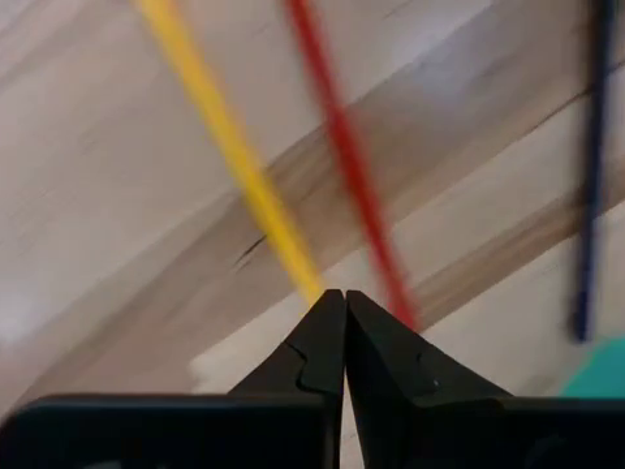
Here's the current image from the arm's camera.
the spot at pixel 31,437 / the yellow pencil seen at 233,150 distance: 11.5 centimetres
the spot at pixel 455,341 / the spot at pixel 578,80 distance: 10.4 centimetres
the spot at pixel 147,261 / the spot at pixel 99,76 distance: 6.2 centimetres
